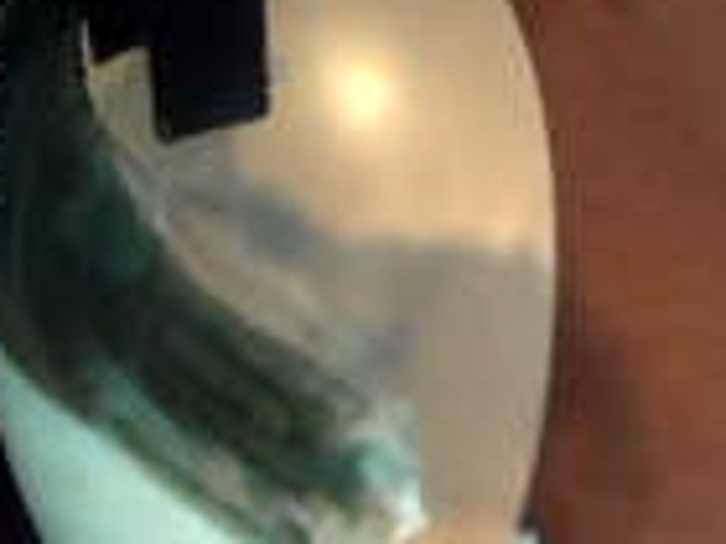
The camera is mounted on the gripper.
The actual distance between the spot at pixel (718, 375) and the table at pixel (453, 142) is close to 0.995 meters.
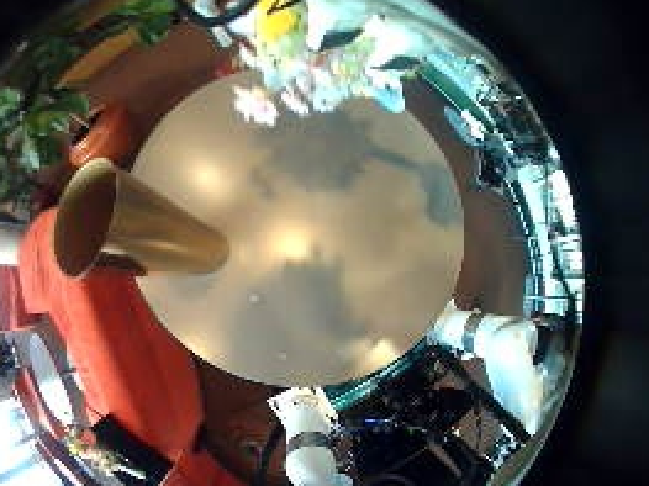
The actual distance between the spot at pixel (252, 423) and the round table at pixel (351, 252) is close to 1.388 meters.
